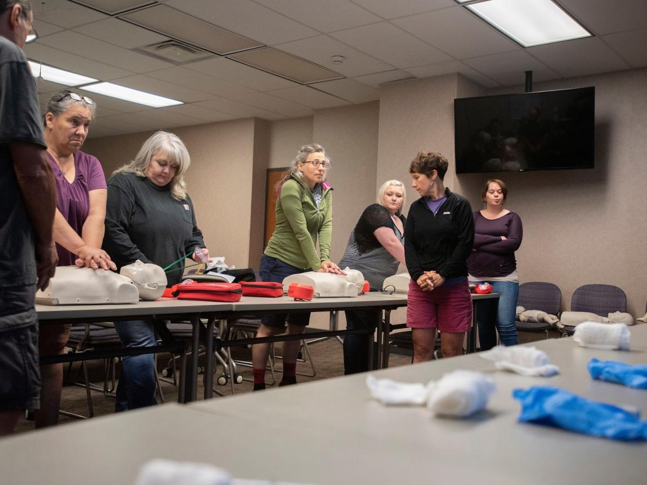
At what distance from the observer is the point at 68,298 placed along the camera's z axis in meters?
2.03

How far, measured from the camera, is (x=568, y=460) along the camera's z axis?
2.17ft

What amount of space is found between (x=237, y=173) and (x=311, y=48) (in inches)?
124

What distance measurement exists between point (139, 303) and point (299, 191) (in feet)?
4.55

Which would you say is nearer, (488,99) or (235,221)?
(488,99)

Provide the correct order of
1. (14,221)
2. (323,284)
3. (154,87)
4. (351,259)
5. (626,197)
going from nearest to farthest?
(14,221), (323,284), (351,259), (626,197), (154,87)

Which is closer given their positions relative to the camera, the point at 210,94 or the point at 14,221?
the point at 14,221

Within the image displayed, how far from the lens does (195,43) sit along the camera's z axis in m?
5.45

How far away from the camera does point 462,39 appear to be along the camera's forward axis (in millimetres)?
5131

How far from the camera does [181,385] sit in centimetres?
250

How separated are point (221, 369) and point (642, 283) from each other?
12.4ft

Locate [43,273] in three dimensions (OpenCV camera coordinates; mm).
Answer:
(-704, 77, 1558)

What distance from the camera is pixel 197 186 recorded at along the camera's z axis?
29.0 ft

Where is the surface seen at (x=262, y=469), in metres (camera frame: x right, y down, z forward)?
(-0.06, 0.21, 0.57)

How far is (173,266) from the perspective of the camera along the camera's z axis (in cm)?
279

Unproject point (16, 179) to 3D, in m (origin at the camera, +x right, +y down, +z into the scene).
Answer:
(-0.69, -0.14, 1.40)

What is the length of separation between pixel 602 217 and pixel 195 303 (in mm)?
4671

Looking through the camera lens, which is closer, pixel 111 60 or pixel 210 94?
pixel 111 60

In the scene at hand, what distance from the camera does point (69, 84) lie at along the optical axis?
691cm

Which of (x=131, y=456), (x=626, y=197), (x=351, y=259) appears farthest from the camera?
(x=626, y=197)

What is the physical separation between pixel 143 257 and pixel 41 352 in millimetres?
566

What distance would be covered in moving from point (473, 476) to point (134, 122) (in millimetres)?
8731

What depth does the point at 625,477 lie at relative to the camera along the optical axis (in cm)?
62
